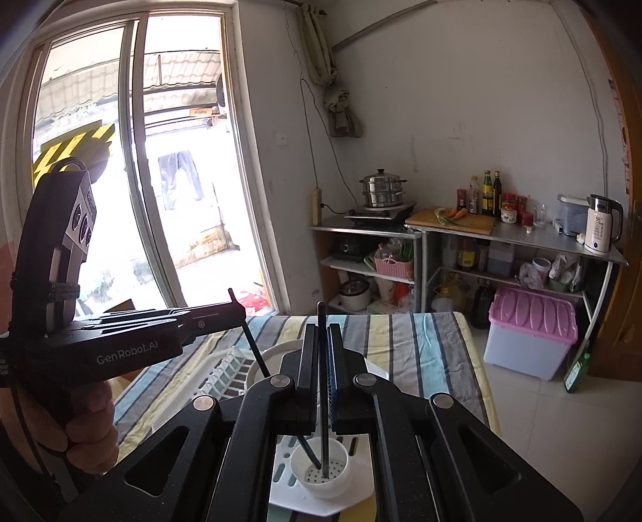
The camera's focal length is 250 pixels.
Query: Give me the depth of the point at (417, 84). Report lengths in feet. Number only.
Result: 3.8
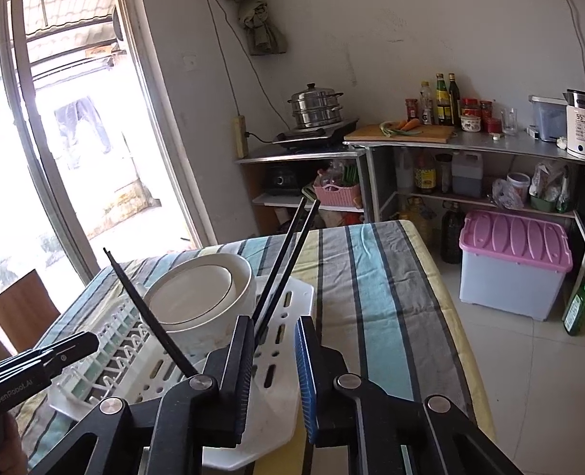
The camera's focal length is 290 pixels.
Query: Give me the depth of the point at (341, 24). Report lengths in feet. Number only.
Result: 4.3
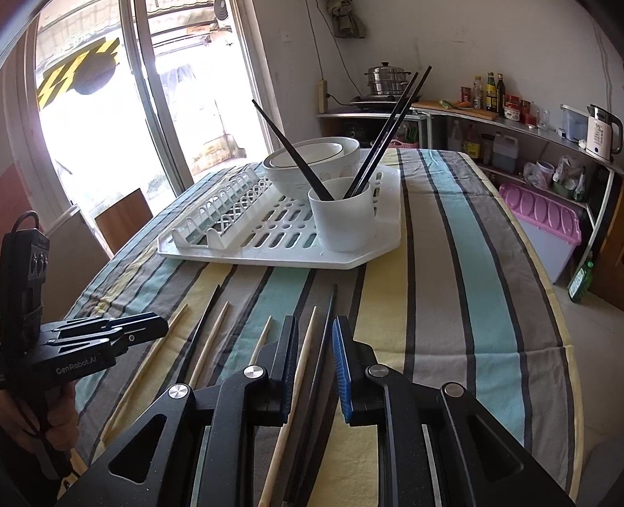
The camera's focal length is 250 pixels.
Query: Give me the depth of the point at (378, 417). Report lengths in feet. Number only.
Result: 0.2
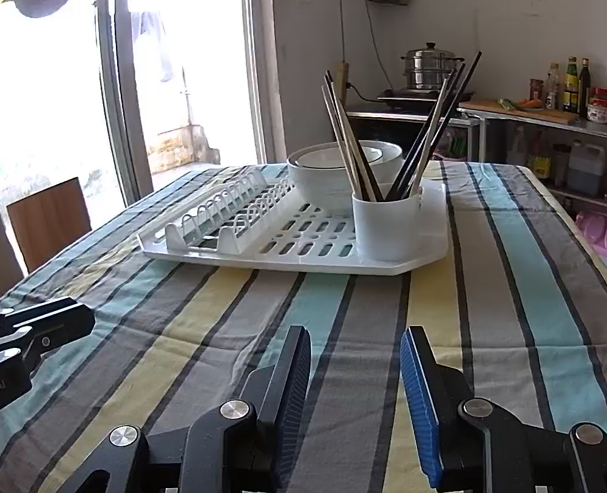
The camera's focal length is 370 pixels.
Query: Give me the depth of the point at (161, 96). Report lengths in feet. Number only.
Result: 9.4
